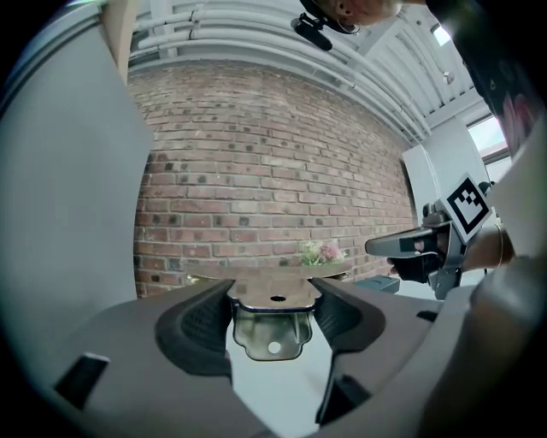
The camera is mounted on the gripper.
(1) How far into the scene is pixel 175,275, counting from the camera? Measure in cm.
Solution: 42.6 centimetres
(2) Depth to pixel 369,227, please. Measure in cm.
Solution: 77.0 centimetres
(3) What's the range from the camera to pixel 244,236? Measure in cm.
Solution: 53.1 centimetres
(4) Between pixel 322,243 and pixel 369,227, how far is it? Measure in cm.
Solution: 43.4 centimetres
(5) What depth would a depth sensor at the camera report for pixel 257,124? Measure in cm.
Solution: 63.3 centimetres
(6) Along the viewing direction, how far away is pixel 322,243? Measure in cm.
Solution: 63.7 centimetres
